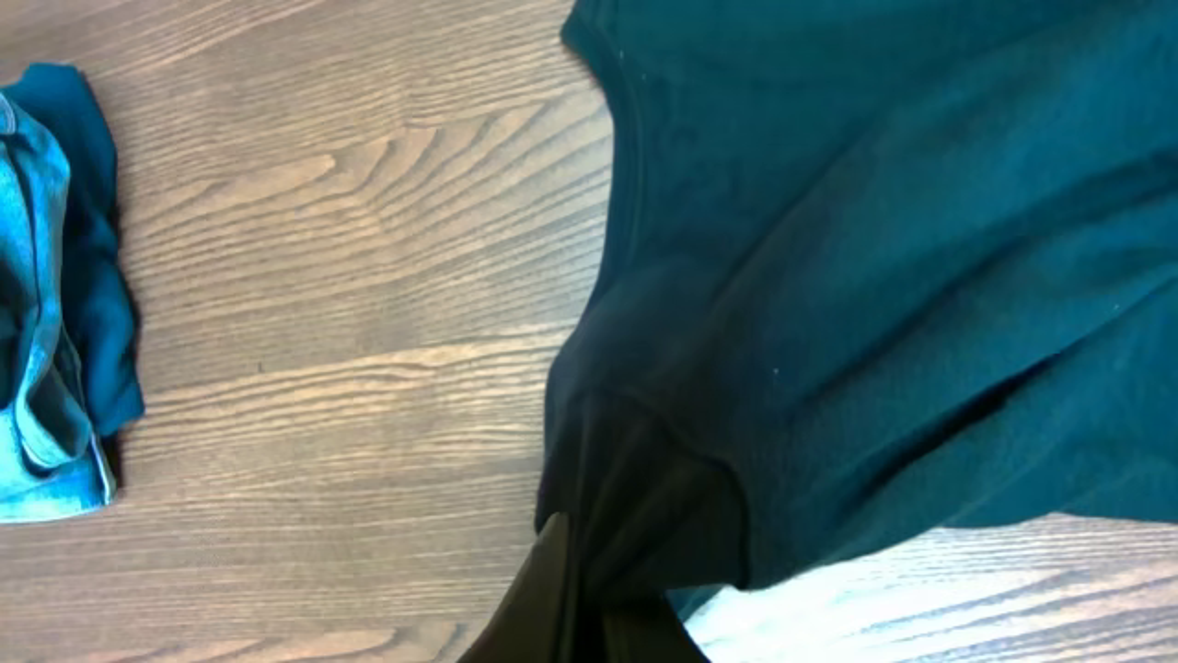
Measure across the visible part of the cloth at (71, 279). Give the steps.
Real size ≈ 27.4 cm
Endpoints: (71, 69), (71, 514)
Size in the image = 514 − 69 = 445 px
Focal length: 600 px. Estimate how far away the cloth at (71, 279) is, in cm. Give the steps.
Depth = focal length × real size / size in the image = 600 × 27.4 / 445 = 36.9 cm
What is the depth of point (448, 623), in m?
0.346
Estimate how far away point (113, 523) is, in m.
0.384
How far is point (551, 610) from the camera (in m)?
0.063
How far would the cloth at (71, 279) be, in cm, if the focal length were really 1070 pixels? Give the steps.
Depth = focal length × real size / size in the image = 1070 × 27.4 / 445 = 65.9 cm
